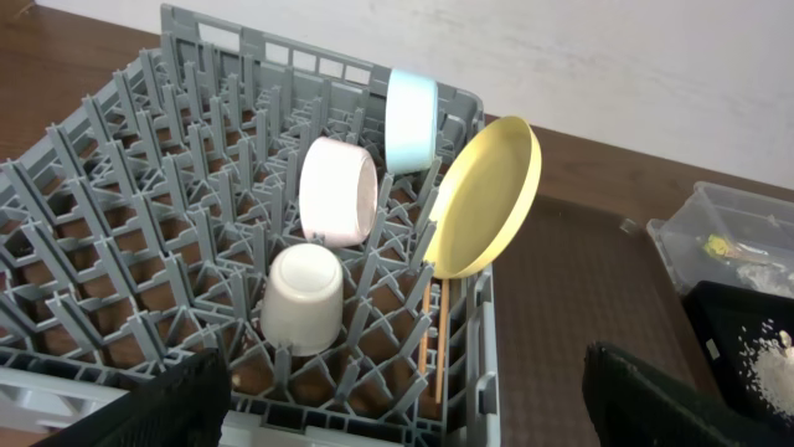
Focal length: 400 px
State the lateral offset of the round yellow plate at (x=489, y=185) with respect to the gripper tips. [inches] Use signs: + is left.
-3.8
The pale pink-white bowl at (x=338, y=199) on the left side of the tool?
yes
How much does the wrist need to advance for the fingertips to be even with the round yellow plate? [inches]
13.6
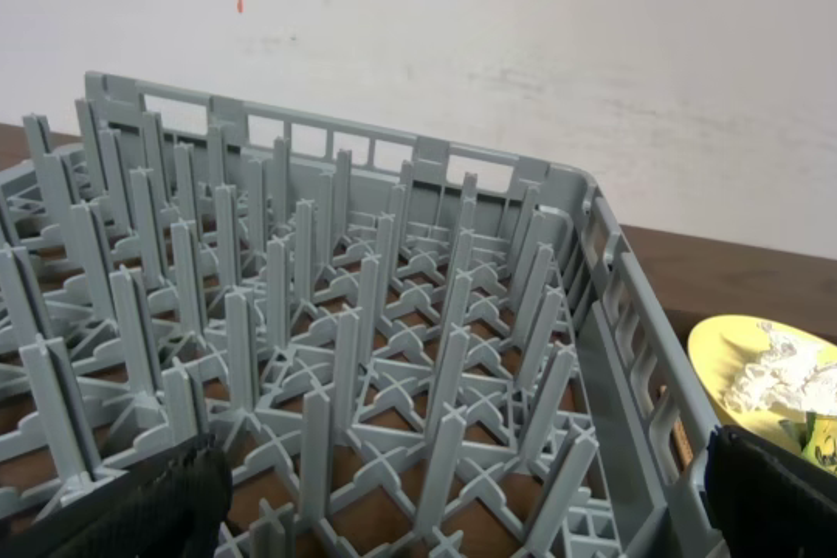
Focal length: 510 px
State the lateral offset of the round yellow plate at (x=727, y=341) with respect to the gripper tips. [inches] Count left as positive.
-8.9
How much does the wrist need to advance for the fingertips to be even with the round yellow plate? [inches]
11.3
